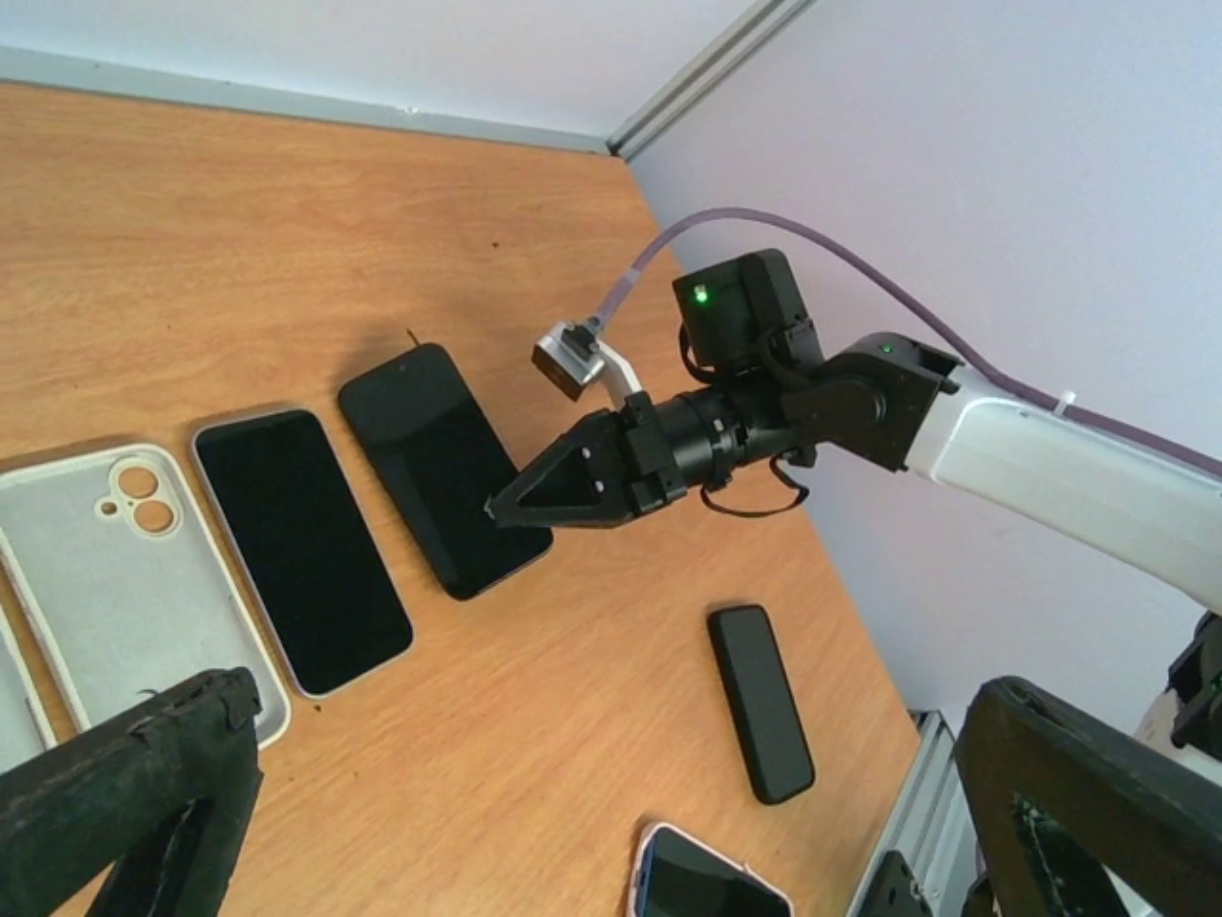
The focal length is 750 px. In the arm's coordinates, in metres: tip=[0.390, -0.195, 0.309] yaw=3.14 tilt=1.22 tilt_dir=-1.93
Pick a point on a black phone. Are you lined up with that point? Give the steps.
Black phone: pixel (413, 415)
Spot straight below the gripper: (62, 883)
Gap right in the image ≈ 0.090 m
Gap up in the image ≈ 0.259 m
Image right, in the arm's axes = (cos(yaw), sin(yaw)) = (cos(3.14), sin(3.14)) = (-1.000, 0.002)
Image up, in the arm's axes = (-sin(yaw), cos(yaw)) = (-0.002, -1.000)
Move = gap right · image right + gap up · image up = 0.090 · (-1.000, 0.002) + 0.259 · (-0.002, -1.000) = (-0.091, -0.259) m
New position = tip + move = (0.390, -0.195) + (-0.091, -0.259) = (0.299, -0.454) m
Length of the move = √((-0.091)² + (-0.259)²) = 0.275 m
Lined up (within 0.02 m)? 0.275 ≥ 0.02, so no
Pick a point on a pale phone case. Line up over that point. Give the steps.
Pale phone case: pixel (655, 826)
Spot straight below the gripper: (62, 883)
Gap right in the image ≈ 0.308 m
Gap up in the image ≈ 0.054 m
Image right, in the arm's axes = (cos(yaw), sin(yaw)) = (cos(3.14), sin(3.14)) = (-1.000, 0.002)
Image up, in the arm's axes = (-sin(yaw), cos(yaw)) = (-0.002, -1.000)
Move = gap right · image right + gap up · image up = 0.308 · (-1.000, 0.002) + 0.054 · (-0.002, -1.000) = (-0.308, -0.053) m
New position = tip + move = (0.390, -0.195) + (-0.308, -0.053) = (0.082, -0.248) m
Length of the move = √((-0.308)² + (-0.053)²) = 0.313 m
Lined up to begin with (within 0.02 m)? 0.313 ≥ 0.02, so no
